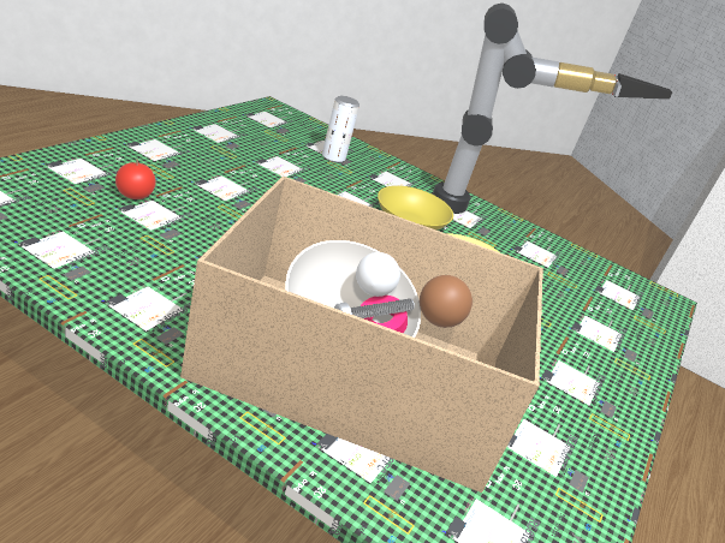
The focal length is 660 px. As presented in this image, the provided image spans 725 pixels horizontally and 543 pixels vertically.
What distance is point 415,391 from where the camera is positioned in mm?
717

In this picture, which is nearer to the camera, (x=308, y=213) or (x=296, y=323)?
(x=296, y=323)

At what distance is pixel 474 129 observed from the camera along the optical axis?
4.192 feet

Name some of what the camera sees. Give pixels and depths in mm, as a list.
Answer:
- bowl (415,206): 1329 mm
- ball (445,300): 802 mm
- can (340,129): 1389 mm

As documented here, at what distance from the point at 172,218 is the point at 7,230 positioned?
0.784 feet

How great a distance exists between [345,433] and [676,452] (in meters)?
1.659

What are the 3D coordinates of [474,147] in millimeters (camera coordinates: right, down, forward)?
(221, -246, 1307)

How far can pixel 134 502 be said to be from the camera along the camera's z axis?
144.3cm

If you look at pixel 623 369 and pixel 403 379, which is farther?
pixel 623 369

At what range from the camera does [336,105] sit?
137.4 centimetres

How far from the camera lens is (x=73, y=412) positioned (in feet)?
5.255

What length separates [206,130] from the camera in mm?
1404

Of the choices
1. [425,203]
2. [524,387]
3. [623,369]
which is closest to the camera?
[524,387]

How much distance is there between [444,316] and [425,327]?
0.582ft

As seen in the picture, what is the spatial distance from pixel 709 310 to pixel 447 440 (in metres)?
1.970

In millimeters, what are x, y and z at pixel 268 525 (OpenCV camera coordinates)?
(-209, 566, 1478)

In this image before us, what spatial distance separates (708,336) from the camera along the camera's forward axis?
2377 millimetres

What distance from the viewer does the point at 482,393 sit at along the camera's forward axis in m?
0.696
